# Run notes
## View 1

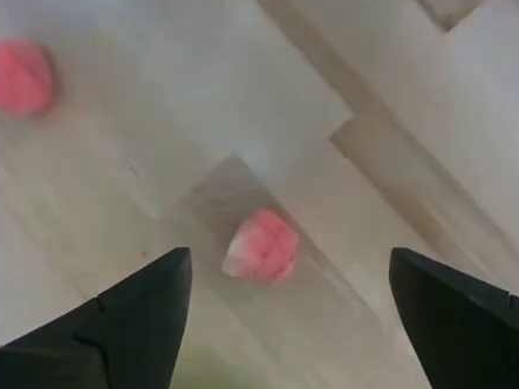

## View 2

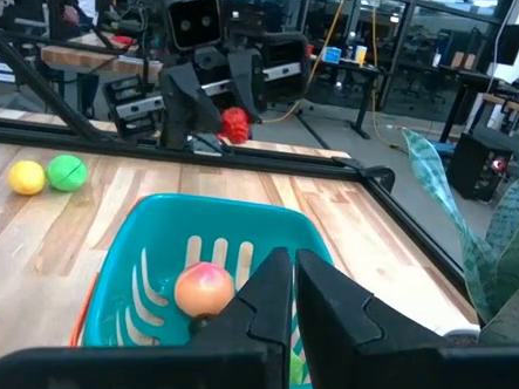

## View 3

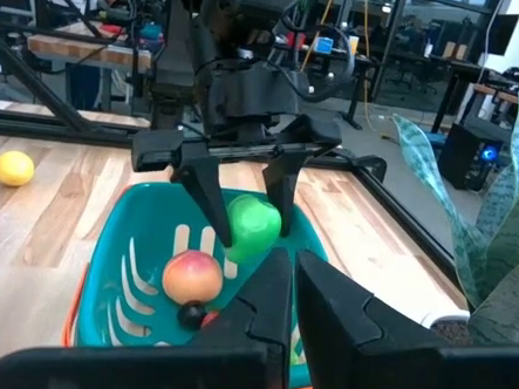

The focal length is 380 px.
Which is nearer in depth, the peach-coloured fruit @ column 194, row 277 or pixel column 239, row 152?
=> pixel column 239, row 152
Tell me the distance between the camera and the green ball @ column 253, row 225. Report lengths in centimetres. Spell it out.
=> thirty-one centimetres
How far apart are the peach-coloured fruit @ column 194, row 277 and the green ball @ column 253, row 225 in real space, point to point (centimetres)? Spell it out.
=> eleven centimetres
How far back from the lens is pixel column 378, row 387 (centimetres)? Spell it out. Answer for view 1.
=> eighteen centimetres
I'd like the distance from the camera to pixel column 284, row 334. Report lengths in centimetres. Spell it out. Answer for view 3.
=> six centimetres
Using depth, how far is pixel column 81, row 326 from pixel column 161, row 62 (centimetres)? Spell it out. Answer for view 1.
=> ten centimetres
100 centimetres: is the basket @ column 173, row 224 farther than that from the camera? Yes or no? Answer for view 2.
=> no
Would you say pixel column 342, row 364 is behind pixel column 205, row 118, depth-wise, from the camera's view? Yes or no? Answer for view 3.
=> no
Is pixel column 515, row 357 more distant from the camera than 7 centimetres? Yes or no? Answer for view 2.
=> no
